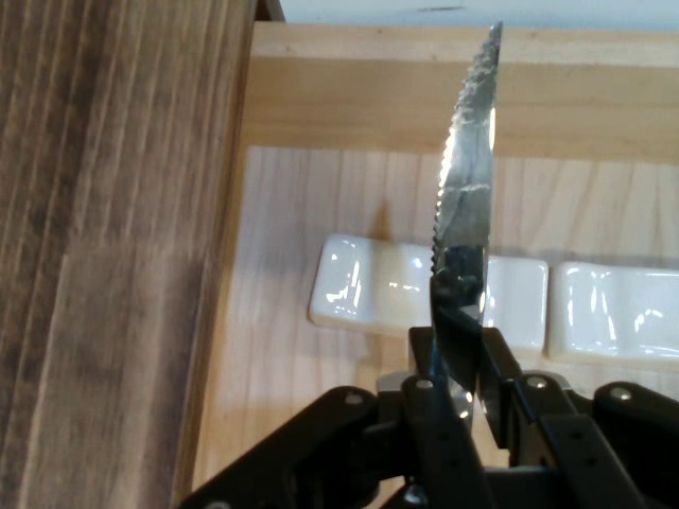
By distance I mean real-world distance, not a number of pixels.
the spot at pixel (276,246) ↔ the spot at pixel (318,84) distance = 9 centimetres
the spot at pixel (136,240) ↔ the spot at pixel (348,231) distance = 13 centimetres
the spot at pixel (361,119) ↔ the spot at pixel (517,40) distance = 8 centimetres
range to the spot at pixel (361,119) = 30 centimetres
